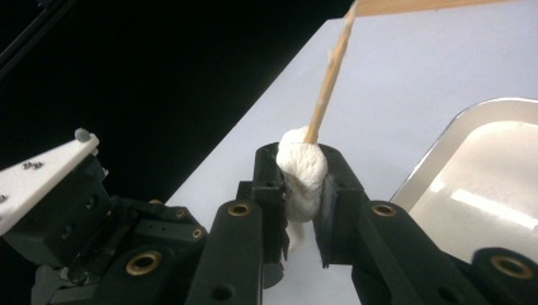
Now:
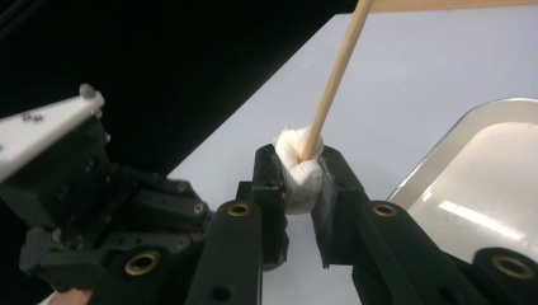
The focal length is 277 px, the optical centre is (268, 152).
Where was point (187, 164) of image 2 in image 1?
[192, 179]
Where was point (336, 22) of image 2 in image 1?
[328, 27]
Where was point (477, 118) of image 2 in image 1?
[468, 119]
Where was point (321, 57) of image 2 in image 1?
[315, 64]
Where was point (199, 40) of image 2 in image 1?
[197, 53]
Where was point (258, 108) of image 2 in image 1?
[257, 119]
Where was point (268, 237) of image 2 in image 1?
on the gripper
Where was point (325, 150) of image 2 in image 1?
on the gripper
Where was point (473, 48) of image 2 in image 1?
[462, 47]
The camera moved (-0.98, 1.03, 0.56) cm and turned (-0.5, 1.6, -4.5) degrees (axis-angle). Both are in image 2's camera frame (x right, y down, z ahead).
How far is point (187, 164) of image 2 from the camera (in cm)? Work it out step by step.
Same point in image 1: (192, 179)
Lens distortion: small
Corrected for the turn = (192, 179) rotated by (0.5, -1.6, 4.5) degrees = (182, 170)
Disparity in y = 170 − 164 = 6 px, too small to triangulate
Estimated depth ≈ 44.3 cm
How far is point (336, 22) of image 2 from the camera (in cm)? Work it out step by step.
Same point in image 1: (328, 27)
Lens distortion: small
Corrected for the turn = (328, 27) rotated by (0.5, -1.6, 4.5) degrees = (330, 30)
Disparity in y = 30 − 22 = 8 px, too small to triangulate
Estimated depth ≈ 46.3 cm
